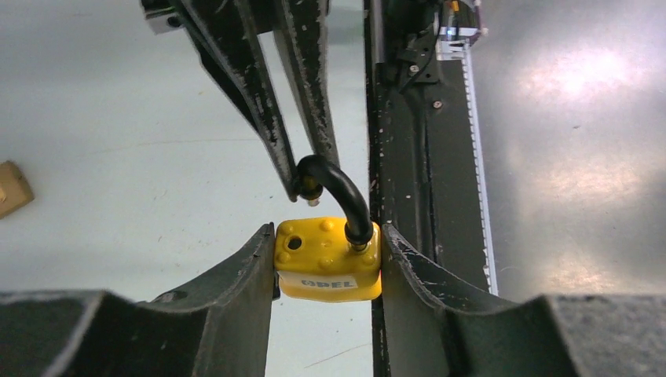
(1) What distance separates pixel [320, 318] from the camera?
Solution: 37 centimeters.
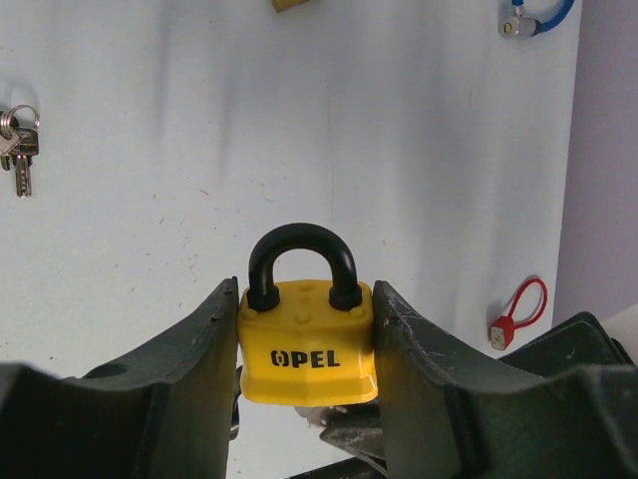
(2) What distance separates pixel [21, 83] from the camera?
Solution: 25 centimeters.
